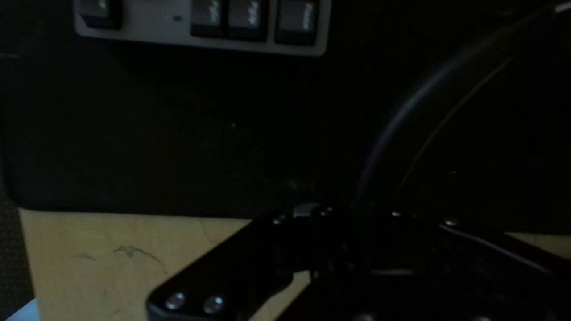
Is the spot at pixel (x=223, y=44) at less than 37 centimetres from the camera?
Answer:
Yes.
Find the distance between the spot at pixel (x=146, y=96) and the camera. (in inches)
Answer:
Around 7.7 inches.
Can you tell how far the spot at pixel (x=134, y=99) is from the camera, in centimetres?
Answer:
Around 19.7 centimetres.
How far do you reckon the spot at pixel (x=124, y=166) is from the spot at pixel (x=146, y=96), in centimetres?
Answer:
Around 4.7 centimetres.
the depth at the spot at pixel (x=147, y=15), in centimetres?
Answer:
Around 16.7 centimetres.
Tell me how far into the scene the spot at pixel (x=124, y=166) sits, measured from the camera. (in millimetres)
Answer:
Around 206 millimetres.
